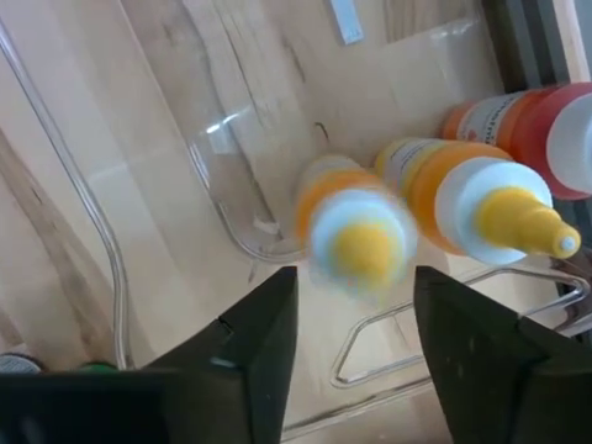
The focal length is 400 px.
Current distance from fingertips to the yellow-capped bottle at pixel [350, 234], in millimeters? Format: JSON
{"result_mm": 20}
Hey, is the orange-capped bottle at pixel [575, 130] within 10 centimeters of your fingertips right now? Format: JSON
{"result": true}
